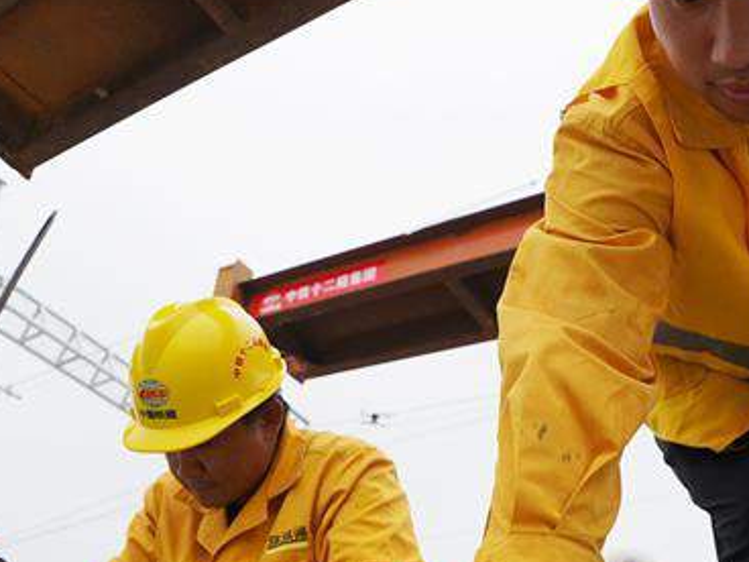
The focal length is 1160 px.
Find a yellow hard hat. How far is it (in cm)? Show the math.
Location: (198, 375)
Edges: (125, 444), (255, 320)
Size in the image = sqrt((255 - 125)^2 + (444 - 320)^2) = 180 px
Actual size ≈ 27.3 cm
Distance from the camera = focal length * actual size / size in the image = 1160 * 27.3 / 180 = 175.9 cm
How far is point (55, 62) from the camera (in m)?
2.22
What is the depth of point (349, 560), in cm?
157.2
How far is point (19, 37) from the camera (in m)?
2.17
